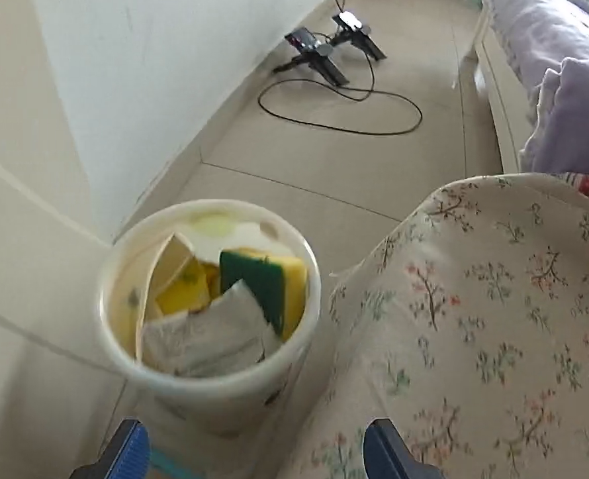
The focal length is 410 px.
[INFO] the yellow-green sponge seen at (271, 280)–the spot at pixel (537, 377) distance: 249 mm
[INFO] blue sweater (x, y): no blue sweater visible
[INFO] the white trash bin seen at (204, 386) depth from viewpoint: 270 mm
